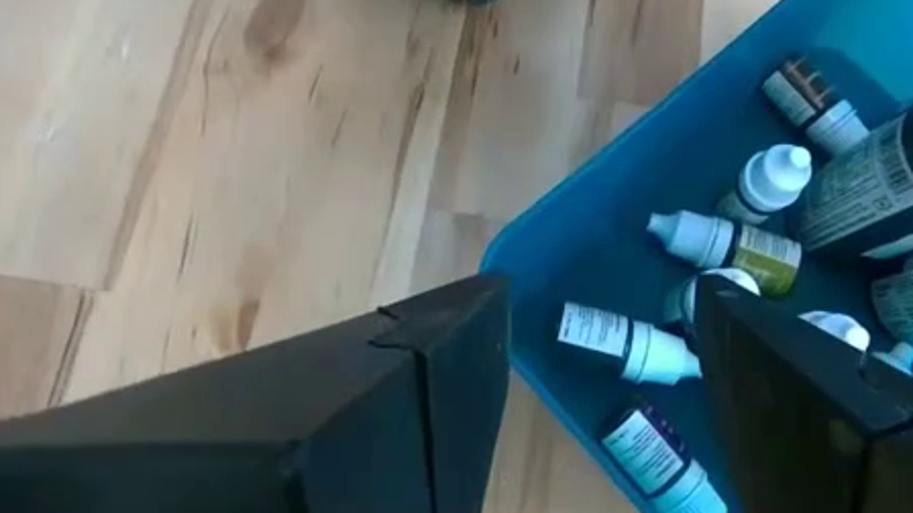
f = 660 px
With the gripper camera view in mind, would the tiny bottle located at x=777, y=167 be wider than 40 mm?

no

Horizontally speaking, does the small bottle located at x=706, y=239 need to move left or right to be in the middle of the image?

left

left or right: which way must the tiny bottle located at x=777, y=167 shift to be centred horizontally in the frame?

left

